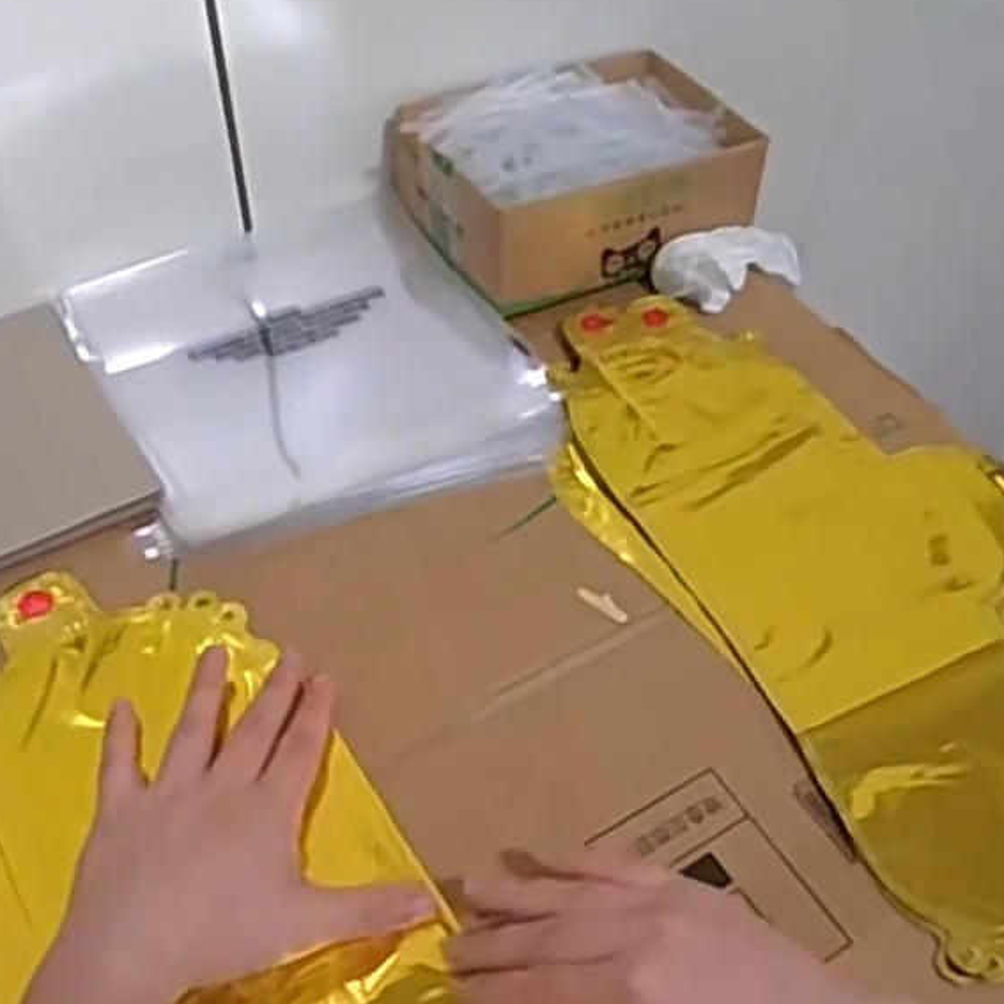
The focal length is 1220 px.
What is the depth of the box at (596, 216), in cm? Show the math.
Edge pixels: (415, 228), (760, 130)
Actual size ≈ 20.9 cm
Size in the image = √((760 − 415)² + (228 − 130)²) = 359 px
Depth = focal length × actual size ÷ size in the image = 1220 × 20.9 ÷ 359 = 71.0 cm
